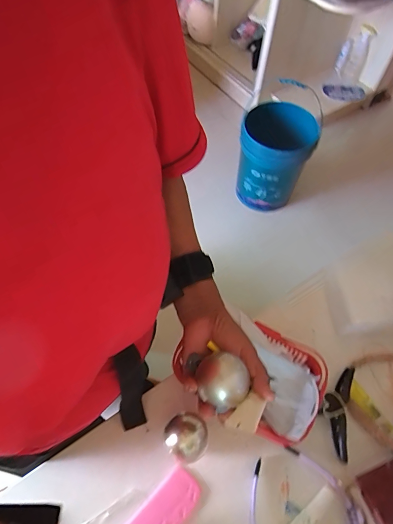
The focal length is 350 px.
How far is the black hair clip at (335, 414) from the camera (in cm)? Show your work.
Endpoints: (350, 366), (342, 463)
True size ~ 13.4 cm
Apparent size = sqrt((350 - 342)**2 + (463 - 366)**2) = 97 px
Depth = focal length * true size / apparent size = 350 * 13.4 / 97 = 48.4 cm
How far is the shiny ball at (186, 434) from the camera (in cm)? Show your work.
Endpoints: (185, 411), (186, 464)
True size ~ 6.7 cm
Apparent size = sqrt((186 - 185)**2 + (464 - 411)**2) = 53 px
Depth = focal length * true size / apparent size = 350 * 6.7 / 53 = 44.2 cm
